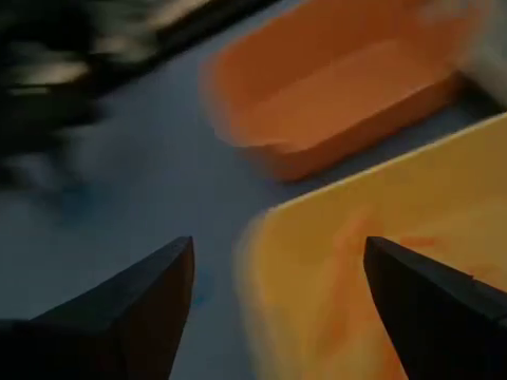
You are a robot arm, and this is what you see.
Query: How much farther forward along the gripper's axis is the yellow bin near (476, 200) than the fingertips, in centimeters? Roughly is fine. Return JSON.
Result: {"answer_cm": 12}
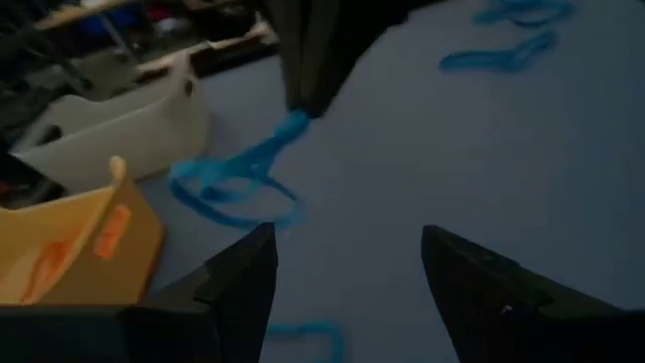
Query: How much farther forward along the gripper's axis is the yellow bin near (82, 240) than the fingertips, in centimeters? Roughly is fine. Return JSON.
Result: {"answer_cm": 9}
